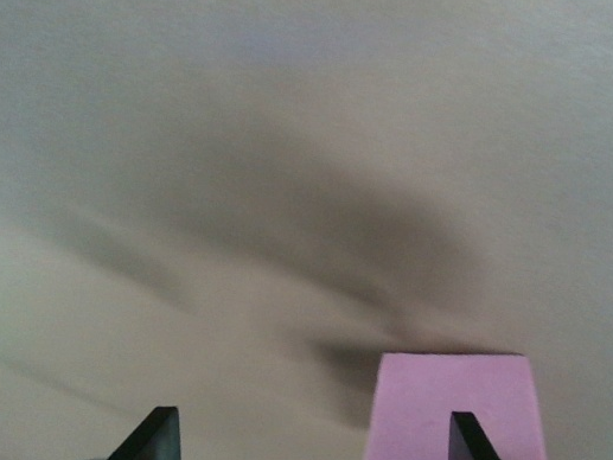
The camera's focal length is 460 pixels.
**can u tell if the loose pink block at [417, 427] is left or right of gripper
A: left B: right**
B

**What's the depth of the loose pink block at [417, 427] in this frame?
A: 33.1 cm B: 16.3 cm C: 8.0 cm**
B

